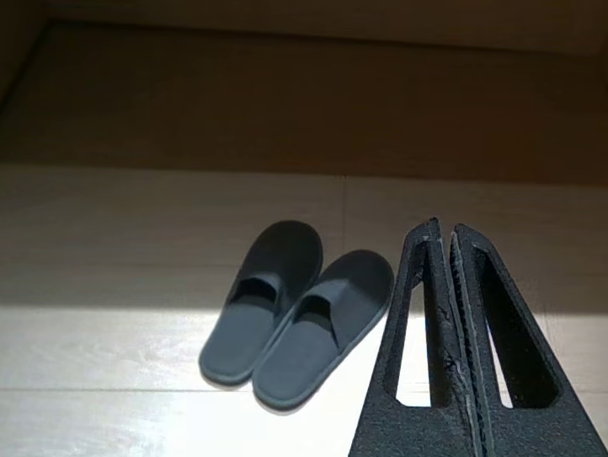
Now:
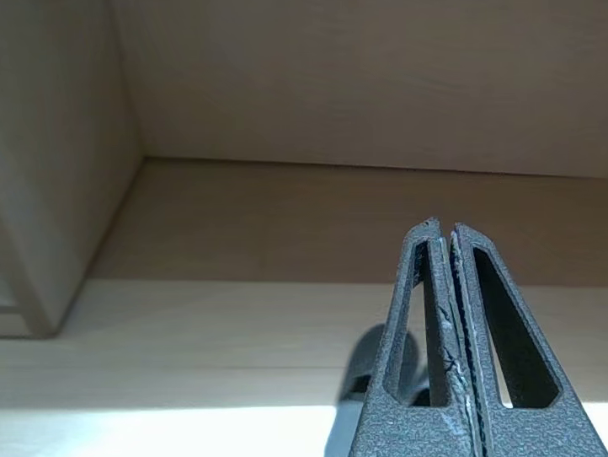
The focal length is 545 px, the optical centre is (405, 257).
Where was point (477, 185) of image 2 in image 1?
[427, 60]
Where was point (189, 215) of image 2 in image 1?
[93, 91]
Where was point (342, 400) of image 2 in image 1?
[230, 303]
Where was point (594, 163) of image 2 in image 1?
[567, 37]
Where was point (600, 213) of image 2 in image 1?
[563, 98]
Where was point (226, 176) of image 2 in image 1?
[141, 45]
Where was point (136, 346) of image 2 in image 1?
[21, 238]
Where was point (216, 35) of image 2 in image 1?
out of view
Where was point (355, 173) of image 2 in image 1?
[289, 43]
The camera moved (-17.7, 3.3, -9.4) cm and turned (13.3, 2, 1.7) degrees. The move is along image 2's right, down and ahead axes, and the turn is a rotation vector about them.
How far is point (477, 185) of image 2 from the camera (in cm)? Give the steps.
Match in image 1: (427, 60)
Lens distortion: small
Corrected for the turn = (427, 60) rotated by (-13.3, -2, -1.7) degrees = (403, 194)
Parallax in x = 403 − 477 = -74 px
Pixels from centre = 403 − 405 = -2 px
Depth = (focal length × move right − pixels from centre × move ahead) ÷ parallax = (545 × (-17.7) − (-2) × (-9.4)) ÷ (-74) = (-9646.5 − 18.8) ÷ (-74) = -9665.3 ÷ (-74) = 130.6 cm
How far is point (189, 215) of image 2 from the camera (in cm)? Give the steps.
Match in image 1: (93, 91)
Lens distortion: small
Corrected for the turn = (93, 91) rotated by (-13.3, -2, -1.7) degrees = (78, 230)
Parallax in x = 78 − 189 = -111 px
Pixels from centre = 78 − 405 = -327 px
Depth = (focal length × move right − pixels from centre × move ahead) ÷ parallax = (545 × (-17.7) − (-327) × (-9.4)) ÷ (-111) = (-9646.5 − 3073.8) ÷ (-111) = -12720.3 ÷ (-111) = 114.6 cm
